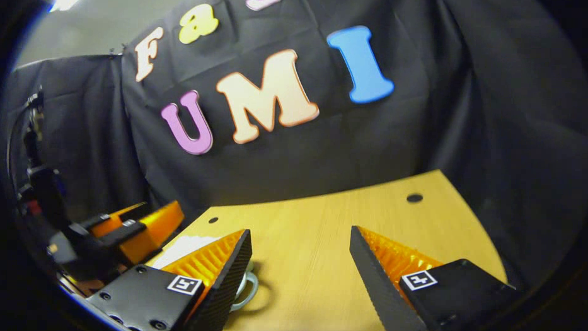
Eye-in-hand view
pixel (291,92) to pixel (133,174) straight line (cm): 104
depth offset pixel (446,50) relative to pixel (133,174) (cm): -45
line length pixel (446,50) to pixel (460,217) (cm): 66
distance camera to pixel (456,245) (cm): 31
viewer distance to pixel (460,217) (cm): 38
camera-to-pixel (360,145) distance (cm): 73
